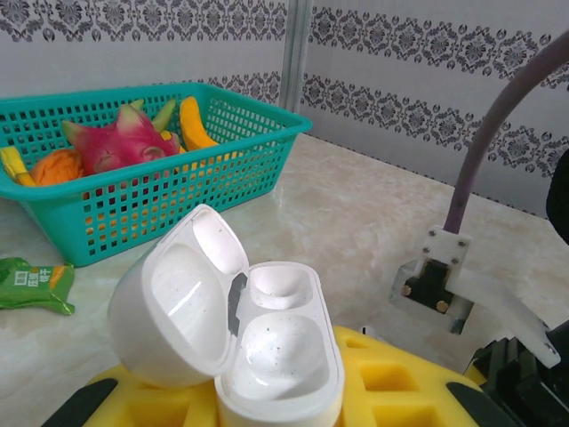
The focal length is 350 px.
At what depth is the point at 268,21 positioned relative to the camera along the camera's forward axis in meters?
0.697

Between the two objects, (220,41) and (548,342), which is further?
(220,41)

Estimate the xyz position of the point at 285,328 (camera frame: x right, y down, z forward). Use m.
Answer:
(0.001, 0.023, 0.070)

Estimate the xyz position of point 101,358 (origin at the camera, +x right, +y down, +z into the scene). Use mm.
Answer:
(-131, 105, 256)

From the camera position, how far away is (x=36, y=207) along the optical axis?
26.5 centimetres

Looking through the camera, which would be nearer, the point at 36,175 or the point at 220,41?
the point at 36,175

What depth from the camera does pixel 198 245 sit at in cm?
8.0

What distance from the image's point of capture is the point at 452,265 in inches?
6.73

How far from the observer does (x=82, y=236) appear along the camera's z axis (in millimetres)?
306

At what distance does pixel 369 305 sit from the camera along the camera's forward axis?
332 mm

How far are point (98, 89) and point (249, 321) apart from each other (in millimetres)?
534

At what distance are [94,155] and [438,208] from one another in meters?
0.462

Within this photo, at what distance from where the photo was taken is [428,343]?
30.0 cm

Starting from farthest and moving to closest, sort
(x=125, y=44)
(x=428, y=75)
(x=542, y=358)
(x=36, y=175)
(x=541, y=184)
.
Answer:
(x=428, y=75), (x=541, y=184), (x=125, y=44), (x=36, y=175), (x=542, y=358)

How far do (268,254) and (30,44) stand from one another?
1.249 ft

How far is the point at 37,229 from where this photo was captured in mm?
377

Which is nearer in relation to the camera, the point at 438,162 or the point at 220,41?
the point at 220,41

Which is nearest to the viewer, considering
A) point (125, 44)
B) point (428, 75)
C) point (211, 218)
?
point (211, 218)

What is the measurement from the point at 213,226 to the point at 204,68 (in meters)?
0.604

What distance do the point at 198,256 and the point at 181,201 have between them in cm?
31.1

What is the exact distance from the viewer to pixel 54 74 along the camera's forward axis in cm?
44.6

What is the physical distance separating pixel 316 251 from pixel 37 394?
274 millimetres

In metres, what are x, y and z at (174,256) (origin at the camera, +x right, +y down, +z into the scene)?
(-0.020, 0.008, 0.068)
